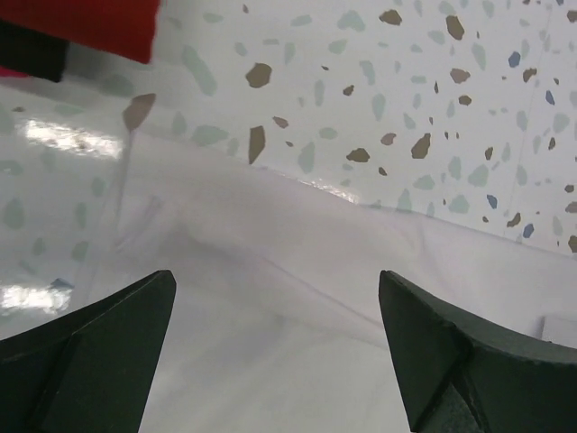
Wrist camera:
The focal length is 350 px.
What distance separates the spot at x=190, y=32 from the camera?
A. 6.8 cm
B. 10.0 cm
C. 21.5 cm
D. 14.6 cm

C

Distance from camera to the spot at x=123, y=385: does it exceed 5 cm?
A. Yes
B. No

A

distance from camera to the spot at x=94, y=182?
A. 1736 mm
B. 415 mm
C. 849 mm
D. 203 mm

D

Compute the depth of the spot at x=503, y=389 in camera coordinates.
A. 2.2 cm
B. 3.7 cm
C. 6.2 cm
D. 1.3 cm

C

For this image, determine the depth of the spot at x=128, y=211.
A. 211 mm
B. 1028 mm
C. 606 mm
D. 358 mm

A

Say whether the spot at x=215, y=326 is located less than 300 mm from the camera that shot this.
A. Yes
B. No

A

